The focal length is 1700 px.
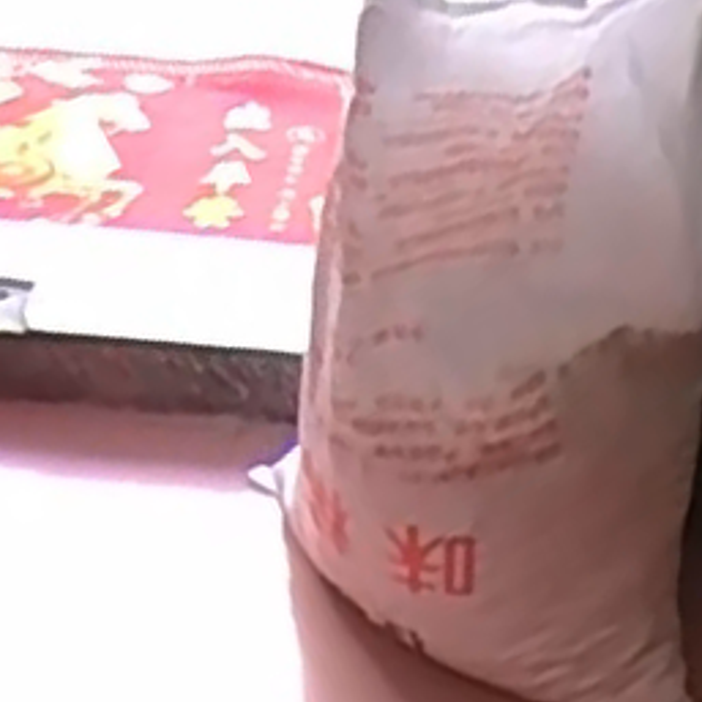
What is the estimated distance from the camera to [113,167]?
2090mm

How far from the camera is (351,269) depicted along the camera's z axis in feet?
3.852

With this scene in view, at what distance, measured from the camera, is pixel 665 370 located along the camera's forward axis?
4.332 ft

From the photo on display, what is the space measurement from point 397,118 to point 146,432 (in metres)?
0.725

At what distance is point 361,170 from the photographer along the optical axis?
1104 mm

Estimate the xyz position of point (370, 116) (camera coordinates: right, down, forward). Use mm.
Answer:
(12, -150, 1084)

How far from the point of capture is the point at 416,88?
41.70 inches

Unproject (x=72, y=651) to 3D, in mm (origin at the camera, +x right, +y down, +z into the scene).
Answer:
(-288, 312, 1820)

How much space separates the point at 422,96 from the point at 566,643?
0.495 metres

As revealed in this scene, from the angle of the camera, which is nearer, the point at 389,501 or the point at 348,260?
the point at 348,260

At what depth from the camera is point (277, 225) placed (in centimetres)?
199.6

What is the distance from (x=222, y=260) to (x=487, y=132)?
666mm

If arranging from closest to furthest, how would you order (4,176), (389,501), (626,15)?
(626,15)
(389,501)
(4,176)

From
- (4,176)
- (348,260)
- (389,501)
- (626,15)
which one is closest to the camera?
(626,15)

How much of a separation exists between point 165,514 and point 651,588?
0.578 m

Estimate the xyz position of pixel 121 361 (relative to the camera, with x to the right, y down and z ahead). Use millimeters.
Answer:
(-224, 10, 1704)

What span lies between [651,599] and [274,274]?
542mm

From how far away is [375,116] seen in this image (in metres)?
1.081

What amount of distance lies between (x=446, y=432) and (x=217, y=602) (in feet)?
1.853

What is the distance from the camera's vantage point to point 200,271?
1.731m

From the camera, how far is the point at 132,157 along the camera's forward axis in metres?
2.110

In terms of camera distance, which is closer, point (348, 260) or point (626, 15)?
point (626, 15)

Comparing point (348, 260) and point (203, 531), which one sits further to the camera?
point (203, 531)
